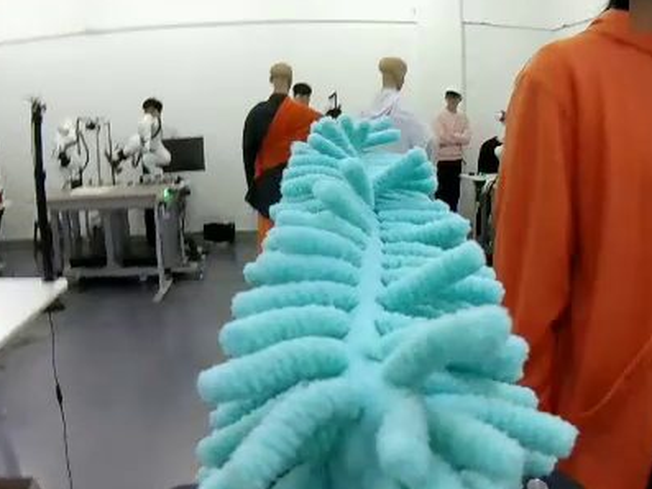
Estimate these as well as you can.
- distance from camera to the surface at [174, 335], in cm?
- I'd say 361.2 centimeters.
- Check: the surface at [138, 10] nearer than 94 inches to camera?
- No.
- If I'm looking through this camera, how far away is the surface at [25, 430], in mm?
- I'd estimate 2368 millimeters.
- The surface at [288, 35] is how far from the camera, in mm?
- 5708 millimeters.
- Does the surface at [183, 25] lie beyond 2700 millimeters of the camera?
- Yes.
